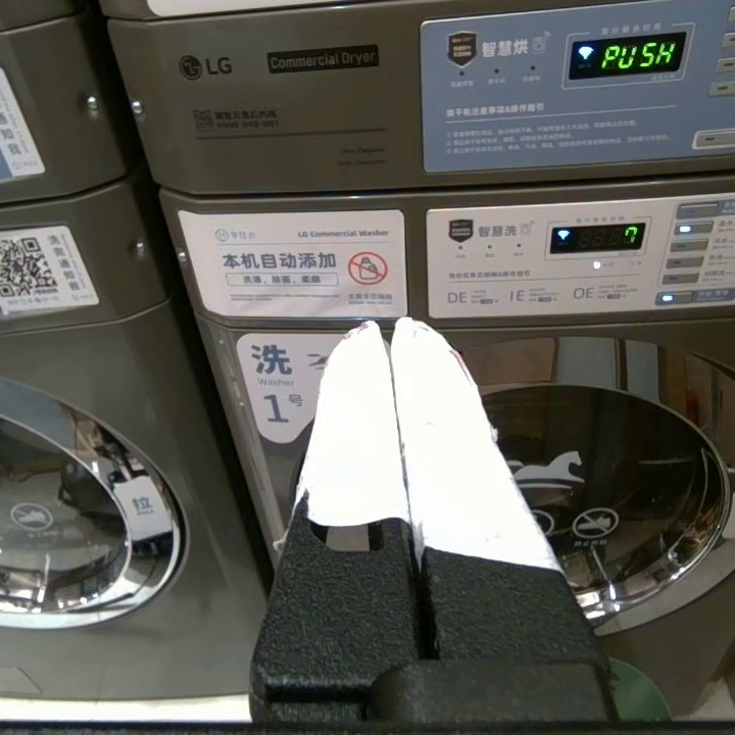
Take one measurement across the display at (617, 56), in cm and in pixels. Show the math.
Real span ~ 7.0 cm
Edges: (569, 61), (683, 51)
Span in the image = sqrt((683 - 569)**2 + (61 - 51)**2) = 114 px
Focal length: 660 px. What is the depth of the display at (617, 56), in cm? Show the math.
Distance = focal length * real span / span in the image = 660 * 7.0 / 114 = 40.5 cm
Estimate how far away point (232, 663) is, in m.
1.092
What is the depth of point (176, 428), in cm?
74.7
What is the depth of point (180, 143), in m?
0.501
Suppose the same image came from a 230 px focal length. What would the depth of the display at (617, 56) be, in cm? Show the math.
Distance = focal length * real span / span in the image = 230 * 7.0 / 114 = 14.1 cm
